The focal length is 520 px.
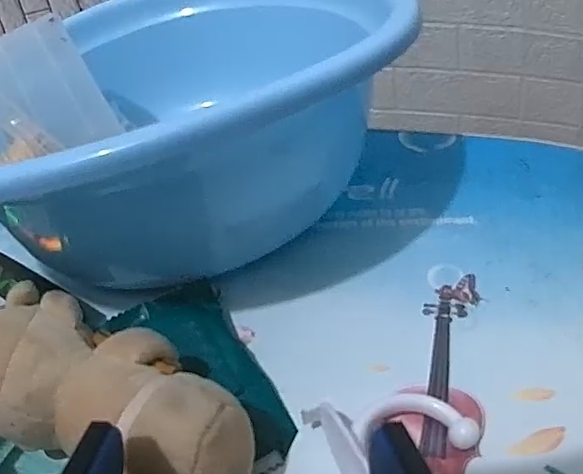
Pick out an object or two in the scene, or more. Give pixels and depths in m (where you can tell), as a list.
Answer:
- green packet (235, 377)
- white hook (425, 405): 0.163 m

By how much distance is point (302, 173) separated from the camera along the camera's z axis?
0.199m

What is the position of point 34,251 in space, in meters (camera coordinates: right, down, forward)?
(-0.115, 0.004, 0.212)

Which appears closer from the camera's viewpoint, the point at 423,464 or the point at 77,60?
the point at 423,464

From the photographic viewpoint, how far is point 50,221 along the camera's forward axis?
0.176m

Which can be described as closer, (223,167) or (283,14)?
(223,167)

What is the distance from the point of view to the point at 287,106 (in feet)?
0.479

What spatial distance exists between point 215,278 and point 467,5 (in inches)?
24.38

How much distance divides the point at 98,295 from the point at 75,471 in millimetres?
156

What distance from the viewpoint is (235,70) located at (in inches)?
13.12

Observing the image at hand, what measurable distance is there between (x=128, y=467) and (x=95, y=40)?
295 millimetres

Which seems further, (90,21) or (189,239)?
(90,21)

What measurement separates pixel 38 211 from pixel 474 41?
689mm

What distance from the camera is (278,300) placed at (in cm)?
21.7

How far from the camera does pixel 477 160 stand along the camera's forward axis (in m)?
0.276

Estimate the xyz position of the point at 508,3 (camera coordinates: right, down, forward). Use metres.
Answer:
(0.308, -0.333, 0.630)

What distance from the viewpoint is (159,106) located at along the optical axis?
34.2 cm

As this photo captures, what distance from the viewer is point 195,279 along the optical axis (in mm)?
216
